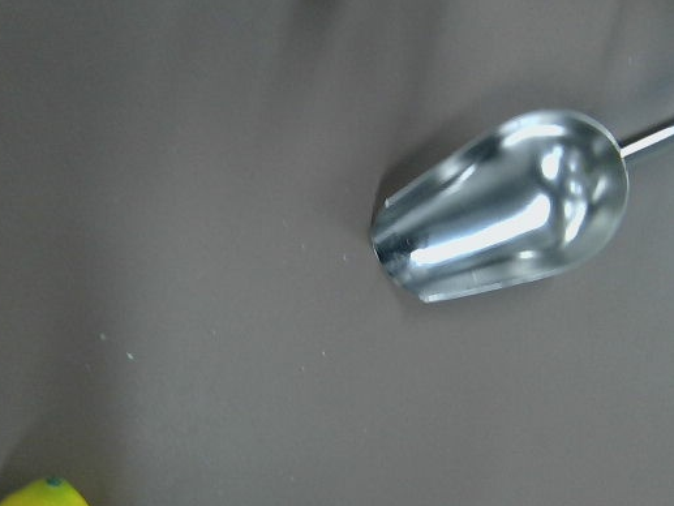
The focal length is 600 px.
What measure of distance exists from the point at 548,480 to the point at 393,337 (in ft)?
0.539

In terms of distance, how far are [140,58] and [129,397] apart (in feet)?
0.688

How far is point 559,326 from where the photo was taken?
1.416 feet

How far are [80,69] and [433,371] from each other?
0.973 feet

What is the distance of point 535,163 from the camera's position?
0.369 m

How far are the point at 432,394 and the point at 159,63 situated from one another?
280 millimetres

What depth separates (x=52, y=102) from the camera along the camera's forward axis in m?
0.352

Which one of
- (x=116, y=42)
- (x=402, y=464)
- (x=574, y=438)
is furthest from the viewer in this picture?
(x=574, y=438)

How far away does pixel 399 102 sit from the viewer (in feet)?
1.312

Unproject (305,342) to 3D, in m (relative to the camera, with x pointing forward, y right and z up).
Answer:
(0.396, -0.021, -0.059)

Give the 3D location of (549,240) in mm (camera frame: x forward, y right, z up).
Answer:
(377, 131, 8)

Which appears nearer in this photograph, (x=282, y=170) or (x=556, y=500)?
(x=282, y=170)

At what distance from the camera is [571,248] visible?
38.5cm

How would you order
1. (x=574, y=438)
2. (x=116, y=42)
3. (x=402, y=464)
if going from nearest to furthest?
(x=116, y=42) → (x=402, y=464) → (x=574, y=438)

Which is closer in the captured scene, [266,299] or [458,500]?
[266,299]

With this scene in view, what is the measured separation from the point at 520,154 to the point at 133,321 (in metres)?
0.259

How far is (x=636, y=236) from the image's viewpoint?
0.440m

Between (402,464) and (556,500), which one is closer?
(402,464)

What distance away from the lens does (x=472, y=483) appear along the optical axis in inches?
16.93

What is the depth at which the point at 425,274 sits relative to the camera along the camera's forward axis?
386 mm

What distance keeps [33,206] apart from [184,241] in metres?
0.091

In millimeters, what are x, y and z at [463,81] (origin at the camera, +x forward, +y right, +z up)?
(409, 84, 115)

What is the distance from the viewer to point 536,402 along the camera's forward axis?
43.5cm
